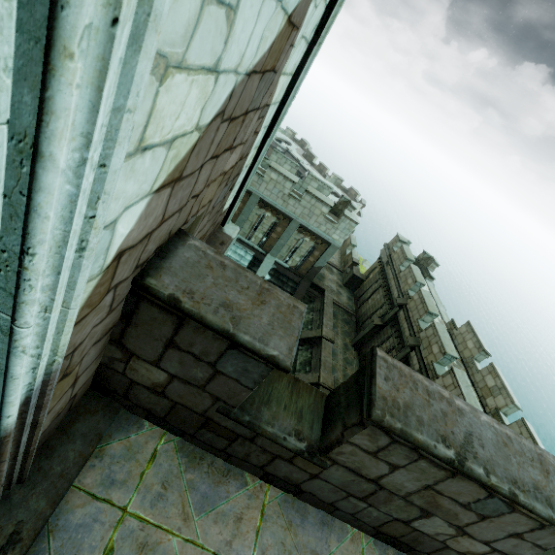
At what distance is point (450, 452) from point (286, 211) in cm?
1896

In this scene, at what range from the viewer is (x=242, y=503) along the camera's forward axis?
305 centimetres

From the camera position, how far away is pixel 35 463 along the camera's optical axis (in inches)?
94.2

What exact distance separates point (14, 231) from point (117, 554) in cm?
267

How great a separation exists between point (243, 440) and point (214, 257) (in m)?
1.75

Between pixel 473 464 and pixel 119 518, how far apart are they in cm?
287

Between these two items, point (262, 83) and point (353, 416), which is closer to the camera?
point (262, 83)

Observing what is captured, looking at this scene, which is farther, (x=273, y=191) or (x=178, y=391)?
(x=273, y=191)

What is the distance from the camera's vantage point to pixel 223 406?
8.97 ft

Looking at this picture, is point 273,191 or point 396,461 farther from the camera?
point 273,191

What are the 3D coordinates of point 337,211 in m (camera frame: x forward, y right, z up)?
(23.53, 4.51, 5.13)

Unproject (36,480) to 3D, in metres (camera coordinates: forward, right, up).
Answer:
(2.33, -1.80, -1.51)

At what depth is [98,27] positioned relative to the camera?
62 centimetres

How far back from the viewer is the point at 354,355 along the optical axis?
2095 centimetres

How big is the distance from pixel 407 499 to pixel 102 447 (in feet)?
9.25

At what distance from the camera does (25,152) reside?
0.73m

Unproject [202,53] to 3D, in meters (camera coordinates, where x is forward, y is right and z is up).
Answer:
(1.10, -0.28, 0.83)

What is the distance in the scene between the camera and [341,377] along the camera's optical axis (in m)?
18.7

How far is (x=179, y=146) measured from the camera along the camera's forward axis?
144 cm

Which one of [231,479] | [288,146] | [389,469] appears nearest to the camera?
[389,469]

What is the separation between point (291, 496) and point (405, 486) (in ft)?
3.83

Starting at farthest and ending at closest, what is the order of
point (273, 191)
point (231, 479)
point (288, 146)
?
point (288, 146) > point (273, 191) > point (231, 479)

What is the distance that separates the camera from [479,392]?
15.9 m
